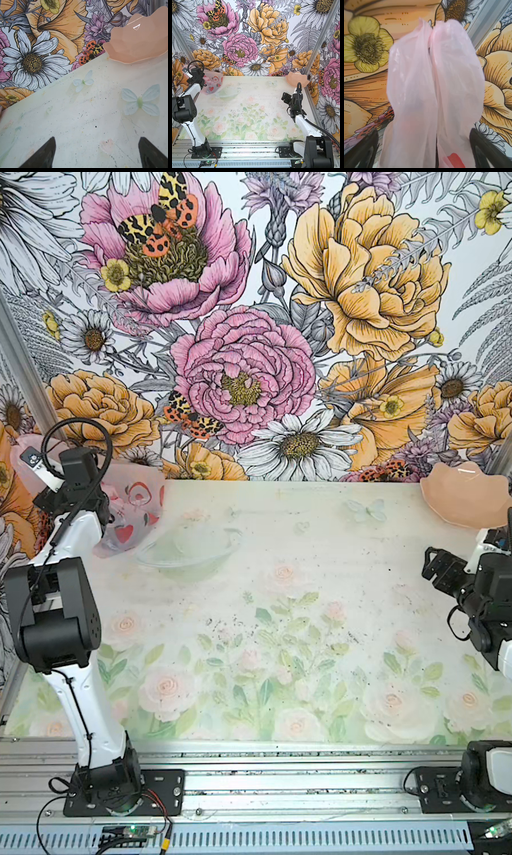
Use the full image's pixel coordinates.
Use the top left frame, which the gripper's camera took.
> After going 5.5 in forward, am I still short of the peach bowl at pixel (x=147, y=39)? Format: JSON
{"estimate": true}
> Quick one: is the peach bowl at pixel (x=147, y=39) leftward of the tool tip? Format: JSON
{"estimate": false}
